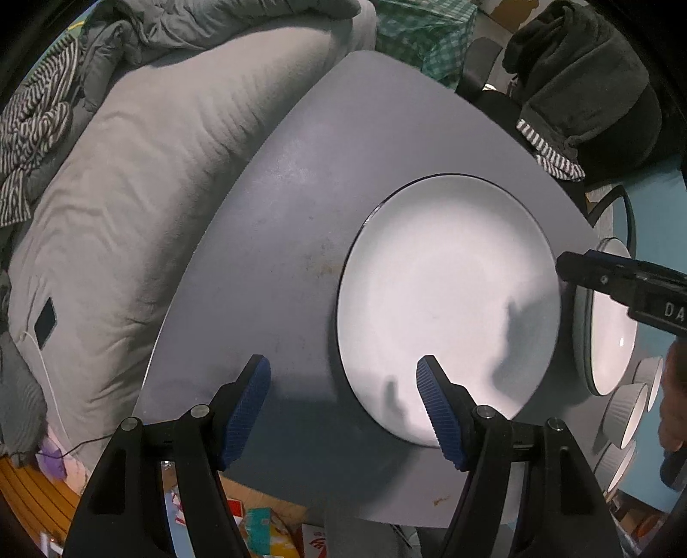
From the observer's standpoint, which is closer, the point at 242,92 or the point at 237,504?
the point at 237,504

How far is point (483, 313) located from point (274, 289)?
0.146m

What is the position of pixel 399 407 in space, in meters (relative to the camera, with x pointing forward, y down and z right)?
(0.146, 0.072, 0.035)

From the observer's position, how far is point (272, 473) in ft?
0.496

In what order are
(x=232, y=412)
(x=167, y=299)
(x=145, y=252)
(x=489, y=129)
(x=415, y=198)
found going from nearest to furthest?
(x=232, y=412)
(x=415, y=198)
(x=489, y=129)
(x=145, y=252)
(x=167, y=299)

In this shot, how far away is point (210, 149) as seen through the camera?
0.407 metres

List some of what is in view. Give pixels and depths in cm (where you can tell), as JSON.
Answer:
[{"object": "grey quilted duvet", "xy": [129, 206], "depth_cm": 36.0}, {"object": "grey-green outer wall", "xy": [583, 336]}, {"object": "black-and-white striped cloth", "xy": [30, 129]}]

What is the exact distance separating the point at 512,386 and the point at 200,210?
1.797 feet

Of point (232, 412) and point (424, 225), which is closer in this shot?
point (232, 412)

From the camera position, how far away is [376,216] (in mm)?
132

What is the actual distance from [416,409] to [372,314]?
0.222 feet

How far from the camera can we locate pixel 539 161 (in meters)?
0.453

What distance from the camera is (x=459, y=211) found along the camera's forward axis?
0.504 feet

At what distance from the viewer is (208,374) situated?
5.79 inches

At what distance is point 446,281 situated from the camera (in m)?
0.167

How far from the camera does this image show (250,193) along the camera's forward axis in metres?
0.152

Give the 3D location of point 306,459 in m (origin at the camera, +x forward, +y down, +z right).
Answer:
(0.156, 0.119, -0.025)

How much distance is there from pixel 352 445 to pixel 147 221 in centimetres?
48.5
